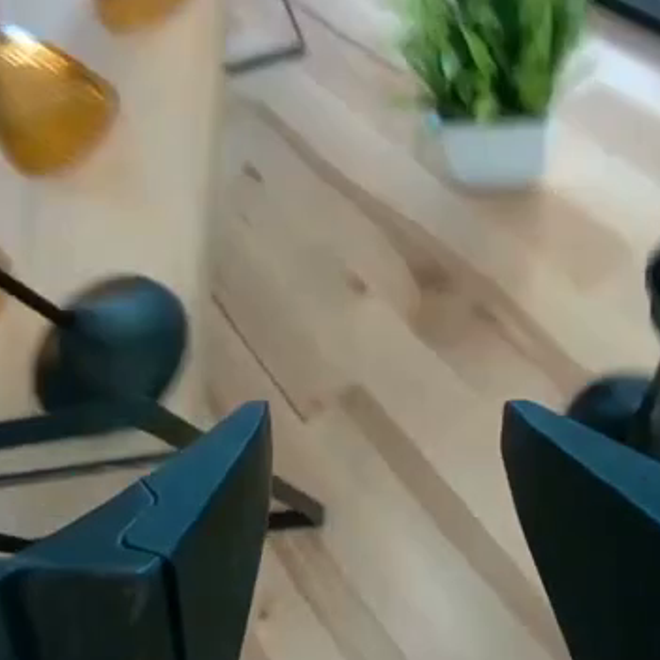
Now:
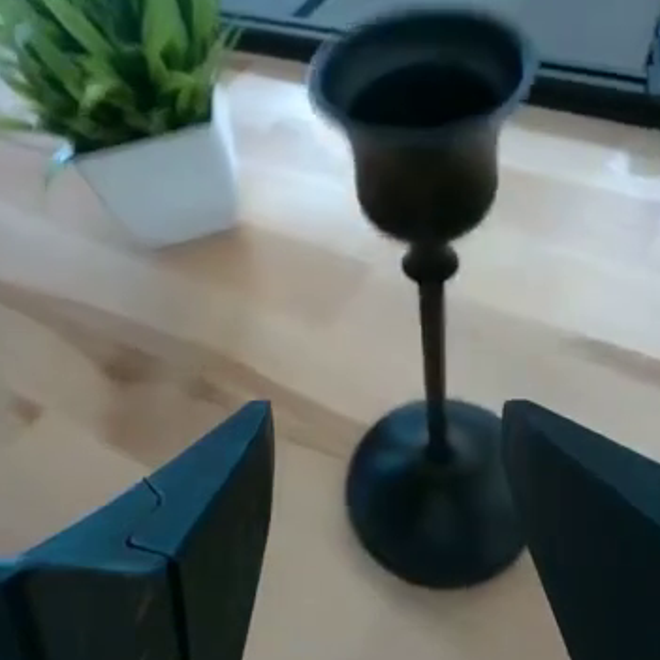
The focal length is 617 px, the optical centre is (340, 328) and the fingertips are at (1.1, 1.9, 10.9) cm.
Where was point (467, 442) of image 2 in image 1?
out of view
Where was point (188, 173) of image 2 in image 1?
[515, 151]
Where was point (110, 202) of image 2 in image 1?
[446, 150]
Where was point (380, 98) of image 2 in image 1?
out of view
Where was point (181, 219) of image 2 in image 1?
[494, 174]
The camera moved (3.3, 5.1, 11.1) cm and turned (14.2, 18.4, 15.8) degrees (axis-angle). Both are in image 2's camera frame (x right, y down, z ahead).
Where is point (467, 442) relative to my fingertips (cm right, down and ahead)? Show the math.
Match in image 1: out of view, so can't triangulate
Depth by eye ≈ 21.9 cm
Right of the camera = (x - centre x) · depth / focal length = (467 - 340) · 21.9 / 617 = 4.5 cm
Down from the camera = (y - centre y) · depth / focal length = (442 - 328) · 21.9 / 617 = 4.0 cm
Offset = (right, down, depth) - fingertips = (4.5, 4.0, 21.9) - (1.1, 1.9, 10.9) = (3.4, 2.1, 11.0) cm
Between the fingers? no
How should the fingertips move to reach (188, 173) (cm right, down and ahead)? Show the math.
Match in image 1: (515, 151)
Lens distortion: small
With the camera's turn undone = (515, 151) rotated by (-14.2, -18.4, -15.8) degrees = (281, 299)
Parallax in y = 299 - 173 = 126 px
Pixels from centre = 299 - 328 = -29 px
Depth = (focal length · move down - pixels from centre · move ahead) / parallax = (617 · 5.1 - (-29) · 11.1) / 126 = (3146.7 - (-321.9)) / 126 = 3468.6 / 126 = 27.5 cm
Right of the camera = (x - centre x) · depth / focal length = (188 - 340) · 27.5 / 617 = -6.8 cm
Down from the camera = (y - centre y) · depth / focal length = (173 - 328) · 27.5 / 617 = -6.9 cm
Offset = (right, down, depth) - fingertips = (-6.8, -6.9, 27.5) - (1.1, 1.9, 10.9) = (-7.9, -8.8, 16.6) cm
Between the fingers? no
